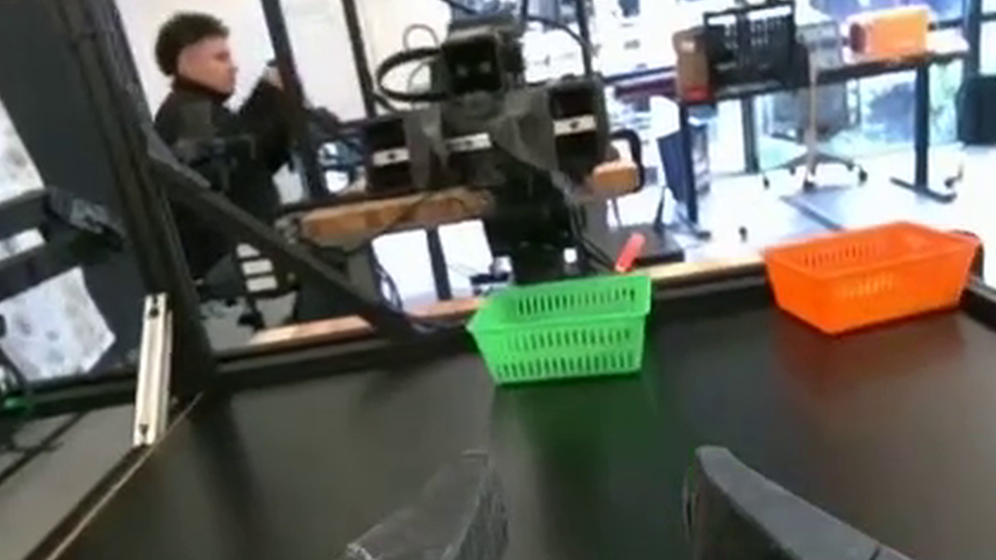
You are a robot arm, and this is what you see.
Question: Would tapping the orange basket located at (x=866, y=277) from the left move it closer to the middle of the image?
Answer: No

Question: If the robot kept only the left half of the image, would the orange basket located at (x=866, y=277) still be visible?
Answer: No

